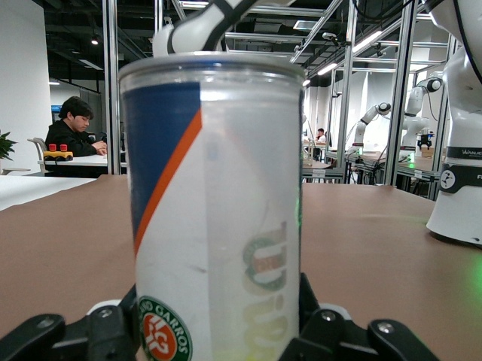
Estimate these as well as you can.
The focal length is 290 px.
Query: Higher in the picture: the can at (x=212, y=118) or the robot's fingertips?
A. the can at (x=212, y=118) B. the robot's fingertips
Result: A
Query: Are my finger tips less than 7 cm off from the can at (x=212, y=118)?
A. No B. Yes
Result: A
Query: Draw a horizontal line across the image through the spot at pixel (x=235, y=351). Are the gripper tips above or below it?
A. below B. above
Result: B
